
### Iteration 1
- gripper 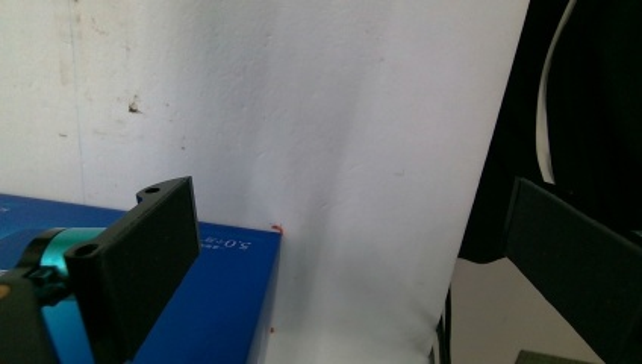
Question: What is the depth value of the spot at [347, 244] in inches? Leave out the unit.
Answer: 10.4

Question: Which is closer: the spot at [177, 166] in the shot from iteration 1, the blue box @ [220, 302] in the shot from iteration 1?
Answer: blue box @ [220, 302] in the shot from iteration 1


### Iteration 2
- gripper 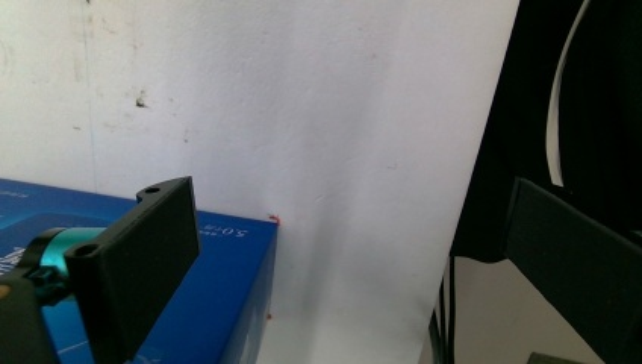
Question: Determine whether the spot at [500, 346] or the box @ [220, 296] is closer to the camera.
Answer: box @ [220, 296]

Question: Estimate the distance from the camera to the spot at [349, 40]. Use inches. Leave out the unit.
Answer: 9.1

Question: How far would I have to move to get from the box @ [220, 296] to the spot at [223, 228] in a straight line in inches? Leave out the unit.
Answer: 3.1

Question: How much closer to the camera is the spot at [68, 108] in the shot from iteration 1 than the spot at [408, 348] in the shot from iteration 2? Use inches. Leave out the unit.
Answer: 2.7

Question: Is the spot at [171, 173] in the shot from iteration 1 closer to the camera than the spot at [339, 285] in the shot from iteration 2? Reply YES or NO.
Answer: YES

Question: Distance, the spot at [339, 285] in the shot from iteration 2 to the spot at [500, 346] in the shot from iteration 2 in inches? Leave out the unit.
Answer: 41.1

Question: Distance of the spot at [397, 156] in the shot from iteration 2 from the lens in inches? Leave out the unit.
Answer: 9.9

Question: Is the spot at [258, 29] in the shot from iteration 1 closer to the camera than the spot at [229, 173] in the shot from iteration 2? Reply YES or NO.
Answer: YES

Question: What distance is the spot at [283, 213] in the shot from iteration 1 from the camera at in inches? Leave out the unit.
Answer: 10.1

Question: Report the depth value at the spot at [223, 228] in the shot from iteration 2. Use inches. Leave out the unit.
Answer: 9.7

